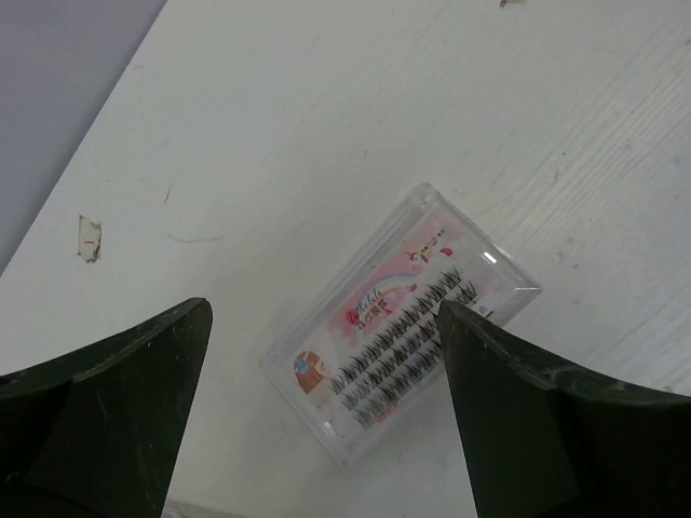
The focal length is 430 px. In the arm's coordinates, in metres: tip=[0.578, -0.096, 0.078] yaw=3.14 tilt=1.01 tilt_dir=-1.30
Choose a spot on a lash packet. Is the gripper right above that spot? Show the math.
Lash packet: at (356, 362)
Where the gripper would land: (369, 307)
Error right in the picture ≈ -0.007 m
Error up in the picture ≈ -0.025 m
Picture right, in the arm's axes = (cos(yaw), sin(yaw)) = (cos(3.14), sin(3.14)) = (-1.000, 0.002)
Picture up, in the arm's axes = (-sin(yaw), cos(yaw)) = (-0.002, -1.000)
Move = error right × picture right + error up × picture up = -0.007 × (-1.000, 0.002) + (-0.025) × (-0.002, -1.000) = (0.007, 0.025) m
Goal = tip + move = (0.578, -0.096) + (0.007, 0.025) = (0.585, -0.071) m
Length of the move = √(0.007² + 0.025²) = 0.026 m
Lined up (within 0.02 m)? 0.026 ≥ 0.02, so no
